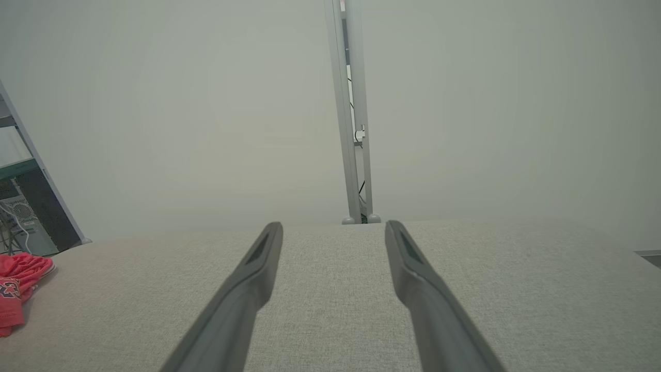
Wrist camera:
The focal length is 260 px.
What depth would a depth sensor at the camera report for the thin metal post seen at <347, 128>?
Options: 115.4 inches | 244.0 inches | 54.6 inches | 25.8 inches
25.8 inches
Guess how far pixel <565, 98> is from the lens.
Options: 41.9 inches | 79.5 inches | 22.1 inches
22.1 inches
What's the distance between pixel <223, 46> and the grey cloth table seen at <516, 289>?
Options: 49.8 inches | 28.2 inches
28.2 inches
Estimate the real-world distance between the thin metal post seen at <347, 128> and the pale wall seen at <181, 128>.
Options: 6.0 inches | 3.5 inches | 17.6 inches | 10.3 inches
17.6 inches
